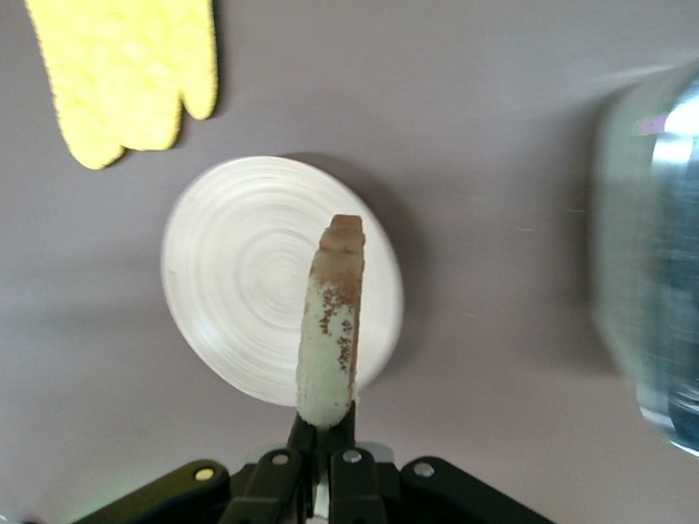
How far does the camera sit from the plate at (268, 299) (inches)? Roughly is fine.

approx. 21 in

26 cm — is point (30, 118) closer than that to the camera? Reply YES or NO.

NO

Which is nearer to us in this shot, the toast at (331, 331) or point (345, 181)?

the toast at (331, 331)

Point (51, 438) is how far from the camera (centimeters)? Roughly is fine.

approx. 80 cm

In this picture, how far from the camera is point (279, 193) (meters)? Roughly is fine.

approx. 0.48 m

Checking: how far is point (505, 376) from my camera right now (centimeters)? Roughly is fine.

approx. 48 cm

